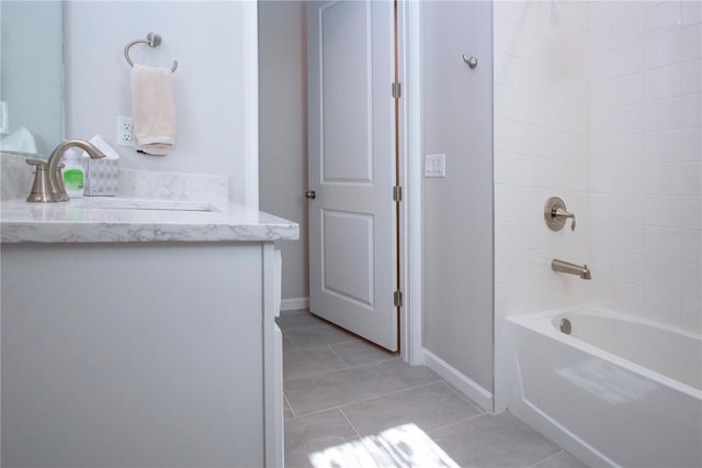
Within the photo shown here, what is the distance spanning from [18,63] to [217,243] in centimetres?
105

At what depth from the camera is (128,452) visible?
0.57 metres

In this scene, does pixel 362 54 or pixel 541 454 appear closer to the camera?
pixel 541 454

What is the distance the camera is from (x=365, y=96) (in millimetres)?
2357

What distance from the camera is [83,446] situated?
0.54m

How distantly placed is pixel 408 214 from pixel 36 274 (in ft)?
5.73

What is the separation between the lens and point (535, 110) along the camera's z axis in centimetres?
177

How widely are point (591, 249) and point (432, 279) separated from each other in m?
0.78

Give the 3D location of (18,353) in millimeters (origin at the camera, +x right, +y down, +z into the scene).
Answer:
(-412, 147, 510)

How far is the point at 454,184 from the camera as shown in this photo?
187 cm

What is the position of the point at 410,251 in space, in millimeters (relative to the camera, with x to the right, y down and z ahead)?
(307, 87, 2113)

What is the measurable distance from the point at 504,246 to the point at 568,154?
619mm

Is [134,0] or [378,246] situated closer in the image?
[134,0]

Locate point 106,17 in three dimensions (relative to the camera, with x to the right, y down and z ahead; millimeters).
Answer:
(-910, -808, 1535)

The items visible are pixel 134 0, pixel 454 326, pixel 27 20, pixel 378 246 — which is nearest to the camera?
pixel 27 20

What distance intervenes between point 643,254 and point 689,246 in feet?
0.61

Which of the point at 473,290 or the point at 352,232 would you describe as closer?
the point at 473,290

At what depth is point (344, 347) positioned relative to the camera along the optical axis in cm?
236

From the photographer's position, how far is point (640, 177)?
1771 millimetres

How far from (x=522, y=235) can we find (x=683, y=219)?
0.60 metres

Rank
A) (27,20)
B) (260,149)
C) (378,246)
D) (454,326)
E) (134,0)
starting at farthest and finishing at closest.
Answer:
(260,149), (378,246), (454,326), (134,0), (27,20)

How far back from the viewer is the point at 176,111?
165 cm

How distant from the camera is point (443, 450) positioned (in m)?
1.39
